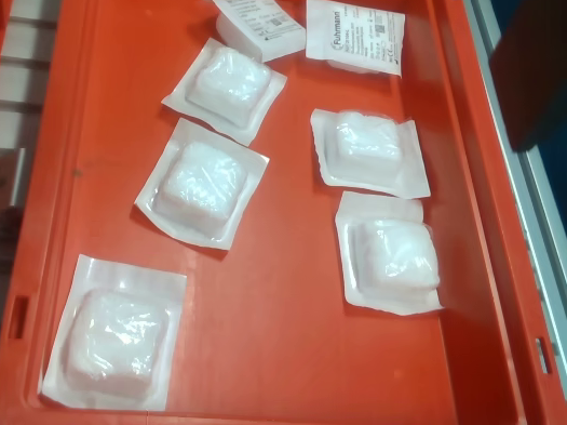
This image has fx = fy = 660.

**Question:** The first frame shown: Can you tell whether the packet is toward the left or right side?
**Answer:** left

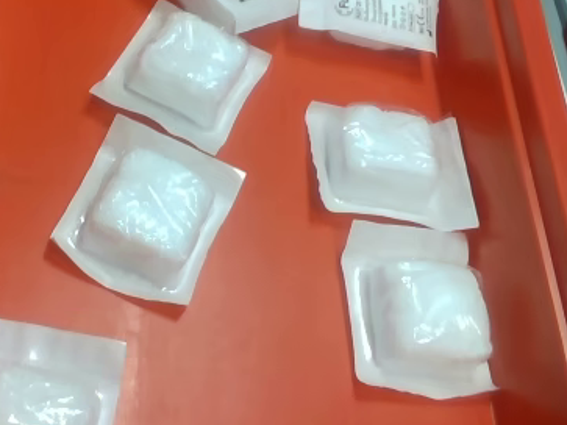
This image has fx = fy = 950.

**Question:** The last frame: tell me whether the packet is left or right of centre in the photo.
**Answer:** left

